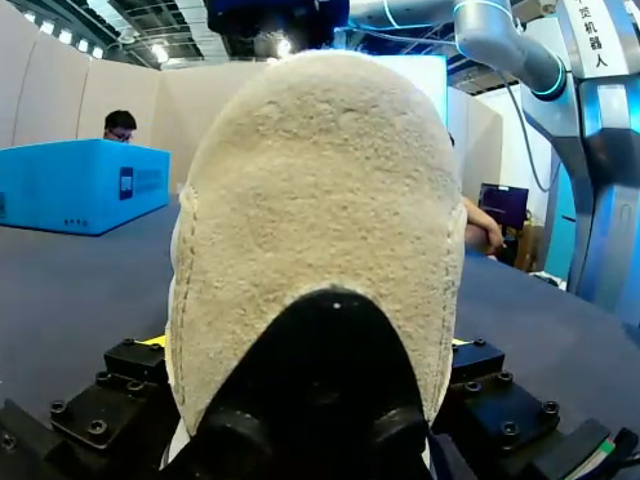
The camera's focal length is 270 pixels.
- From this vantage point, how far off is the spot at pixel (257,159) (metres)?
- 0.06 metres
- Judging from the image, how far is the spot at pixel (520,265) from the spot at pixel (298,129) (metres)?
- 2.97 metres
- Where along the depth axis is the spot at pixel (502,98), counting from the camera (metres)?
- 2.50 metres
